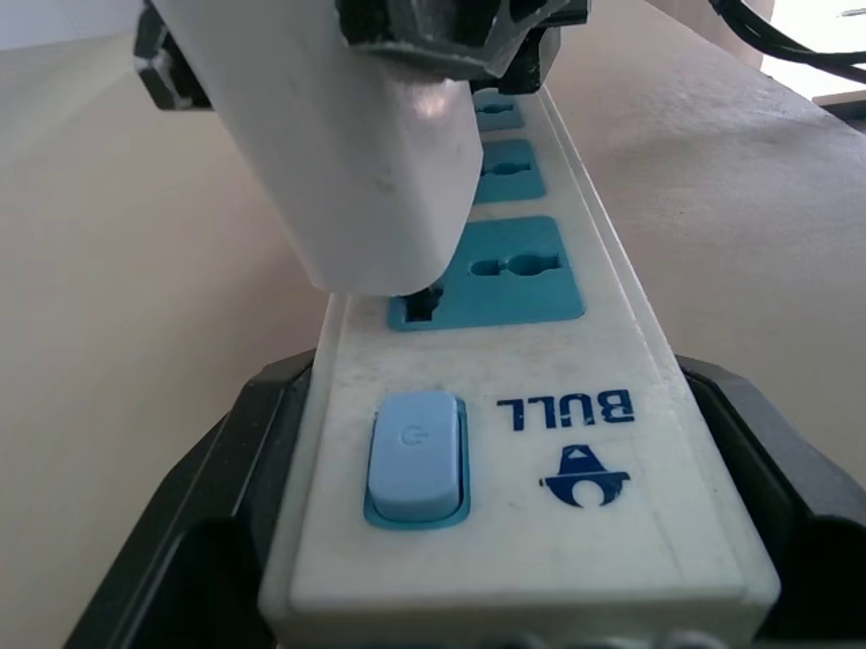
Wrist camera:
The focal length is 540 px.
Query: the blue switch how wide
Result: 0.012 metres
Query: Quick question, how long is the blue switch?
Result: 0.017 metres
Query: Depth to the blue switch, please.
Result: 0.063 metres
